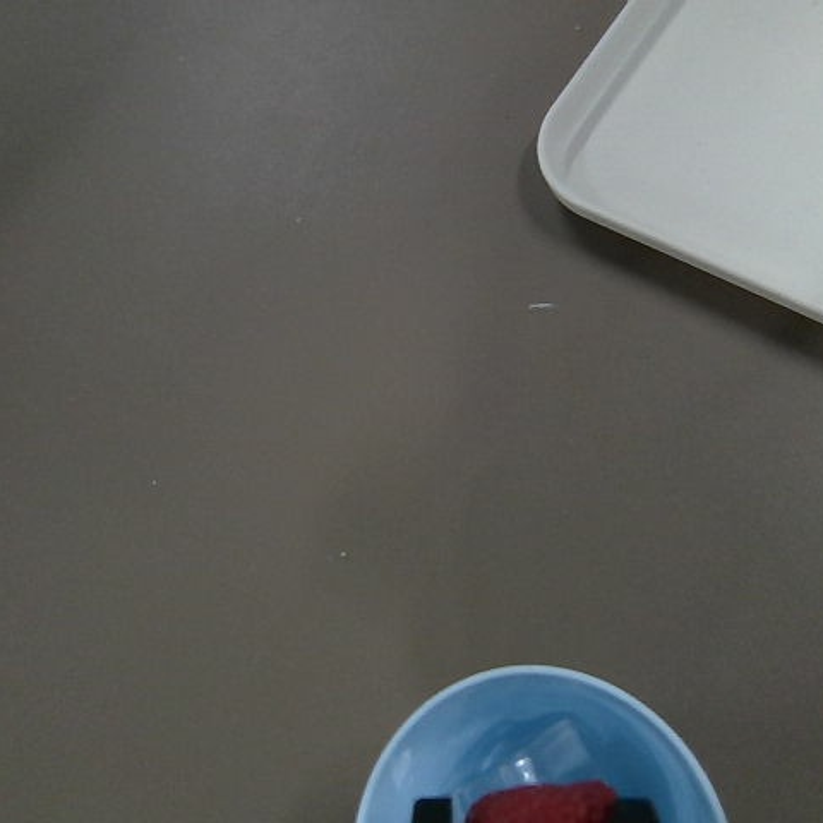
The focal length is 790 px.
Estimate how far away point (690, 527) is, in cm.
25.6
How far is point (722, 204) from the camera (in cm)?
29.3
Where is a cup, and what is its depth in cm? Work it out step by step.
Pixel: (431, 743)
Endpoints: (388, 744), (684, 744)
Size in the image = 684 − 388 = 296 px
Physical size ≈ 6.3 cm
Distance = focal length × physical size ÷ size in the image = 790 × 6.3 ÷ 296 = 16.8 cm
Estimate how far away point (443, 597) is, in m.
0.264
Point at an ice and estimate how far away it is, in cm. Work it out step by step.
Pixel: (534, 753)
Endpoints: (464, 778), (585, 738)
Size in the image = √((585 − 464)² + (778 − 738)²) = 127 px
Physical size ≈ 3.3 cm
Distance = focal length × physical size ÷ size in the image = 790 × 3.3 ÷ 127 = 20.5 cm
